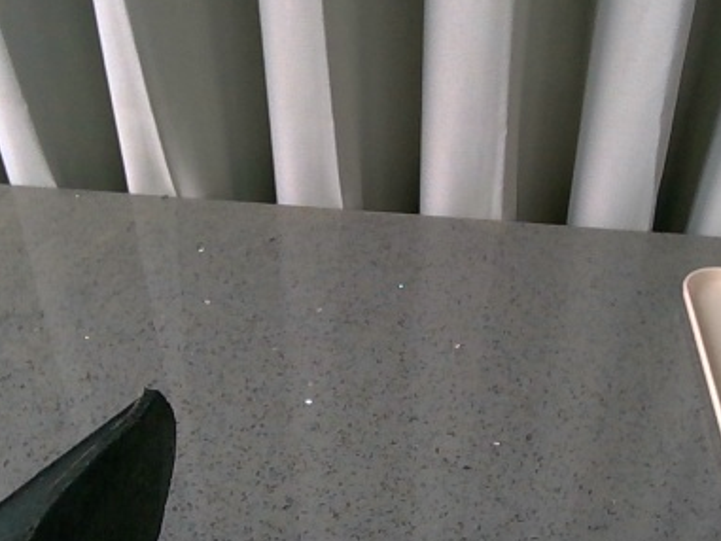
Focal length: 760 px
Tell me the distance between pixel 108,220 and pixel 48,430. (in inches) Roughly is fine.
10
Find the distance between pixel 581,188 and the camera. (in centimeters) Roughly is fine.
64
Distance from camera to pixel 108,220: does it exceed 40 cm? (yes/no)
yes
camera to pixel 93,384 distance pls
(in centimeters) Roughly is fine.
48
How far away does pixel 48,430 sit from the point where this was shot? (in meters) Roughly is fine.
0.45
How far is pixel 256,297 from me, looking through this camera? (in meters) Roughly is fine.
0.56
